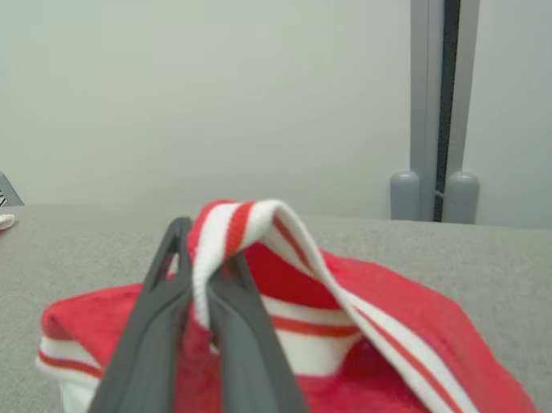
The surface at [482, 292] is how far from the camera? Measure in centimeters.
27.7
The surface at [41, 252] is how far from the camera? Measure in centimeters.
38.8
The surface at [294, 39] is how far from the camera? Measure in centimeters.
53.9
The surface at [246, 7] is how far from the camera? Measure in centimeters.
53.1
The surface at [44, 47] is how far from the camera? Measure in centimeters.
66.7
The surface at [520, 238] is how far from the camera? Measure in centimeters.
32.2
